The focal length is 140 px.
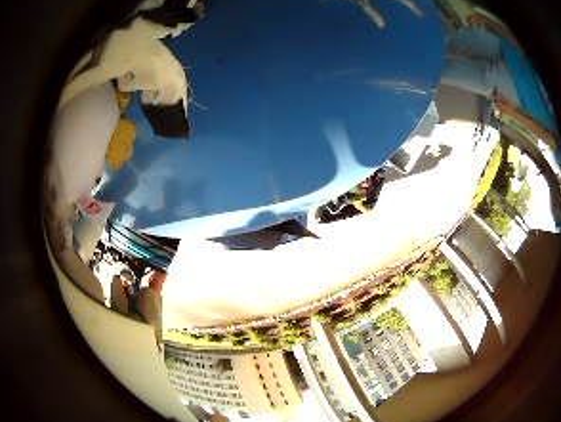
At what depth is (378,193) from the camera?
947 millimetres

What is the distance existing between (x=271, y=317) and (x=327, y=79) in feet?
17.155

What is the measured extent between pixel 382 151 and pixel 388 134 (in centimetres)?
3.6

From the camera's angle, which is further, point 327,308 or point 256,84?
point 327,308

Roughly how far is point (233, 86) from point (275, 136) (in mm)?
83

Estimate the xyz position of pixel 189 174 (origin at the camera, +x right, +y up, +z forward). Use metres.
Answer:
(-0.131, 0.047, 0.186)

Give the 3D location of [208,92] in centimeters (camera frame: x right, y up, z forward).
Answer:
(-8.9, 13.2, 12.4)

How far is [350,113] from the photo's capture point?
165 millimetres

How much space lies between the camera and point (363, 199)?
983 millimetres

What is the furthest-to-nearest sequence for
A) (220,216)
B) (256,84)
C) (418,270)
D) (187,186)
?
(418,270) > (220,216) > (187,186) > (256,84)

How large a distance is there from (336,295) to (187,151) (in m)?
4.810

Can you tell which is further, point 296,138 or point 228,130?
point 296,138

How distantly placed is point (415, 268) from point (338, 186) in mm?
6992

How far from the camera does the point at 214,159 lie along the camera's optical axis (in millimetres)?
180

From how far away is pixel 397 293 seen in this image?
13.484ft

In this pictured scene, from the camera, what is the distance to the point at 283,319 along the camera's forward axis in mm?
4033

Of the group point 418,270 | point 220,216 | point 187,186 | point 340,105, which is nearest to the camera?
point 340,105

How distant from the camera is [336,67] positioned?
0.393ft

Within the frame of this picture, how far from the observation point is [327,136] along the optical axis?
0.186 metres

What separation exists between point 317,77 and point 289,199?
0.631 feet

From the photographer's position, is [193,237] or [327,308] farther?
[327,308]

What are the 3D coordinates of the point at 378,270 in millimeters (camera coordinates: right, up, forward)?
(2968, -1960, 3734)

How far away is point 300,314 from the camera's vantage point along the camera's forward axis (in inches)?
162.86
